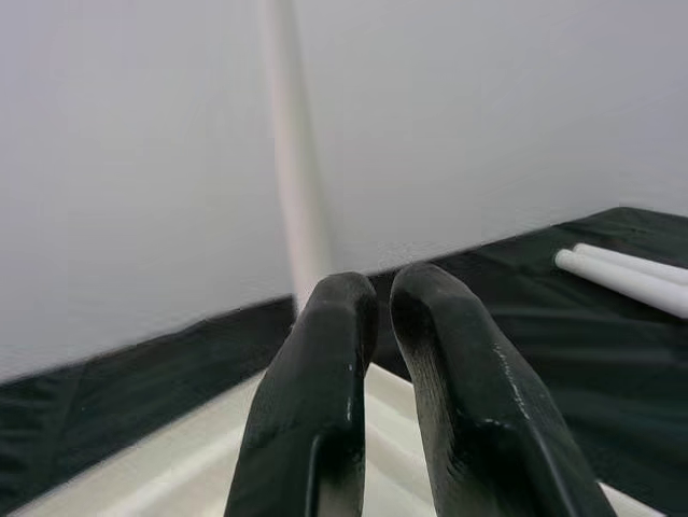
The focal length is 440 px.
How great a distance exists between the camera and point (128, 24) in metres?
0.40

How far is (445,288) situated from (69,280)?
476mm

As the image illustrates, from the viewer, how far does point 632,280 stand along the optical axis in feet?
1.51

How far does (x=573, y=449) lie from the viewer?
0.06m

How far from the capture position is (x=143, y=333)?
0.49 m

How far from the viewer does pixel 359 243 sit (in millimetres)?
556

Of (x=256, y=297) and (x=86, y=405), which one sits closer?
(x=86, y=405)

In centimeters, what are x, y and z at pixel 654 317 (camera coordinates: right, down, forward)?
(30.7, 5.8, 43.1)

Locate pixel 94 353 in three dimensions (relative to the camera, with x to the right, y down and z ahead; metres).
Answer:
(-0.272, 0.104, 0.480)

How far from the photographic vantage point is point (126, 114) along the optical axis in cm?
42.6

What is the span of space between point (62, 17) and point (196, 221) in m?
0.21

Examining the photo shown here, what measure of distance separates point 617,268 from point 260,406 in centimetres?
52.4

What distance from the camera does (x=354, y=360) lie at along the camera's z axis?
0.213 ft

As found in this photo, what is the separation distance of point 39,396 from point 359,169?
41.1cm

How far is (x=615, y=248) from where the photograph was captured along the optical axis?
603 millimetres

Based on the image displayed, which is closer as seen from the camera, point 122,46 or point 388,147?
point 122,46

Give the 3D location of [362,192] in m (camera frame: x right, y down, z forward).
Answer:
(0.023, -0.081, 0.538)

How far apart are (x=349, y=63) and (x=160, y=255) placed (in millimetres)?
295

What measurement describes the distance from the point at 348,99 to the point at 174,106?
7.31 inches

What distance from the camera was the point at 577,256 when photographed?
21.01 inches

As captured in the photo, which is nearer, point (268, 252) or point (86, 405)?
point (86, 405)
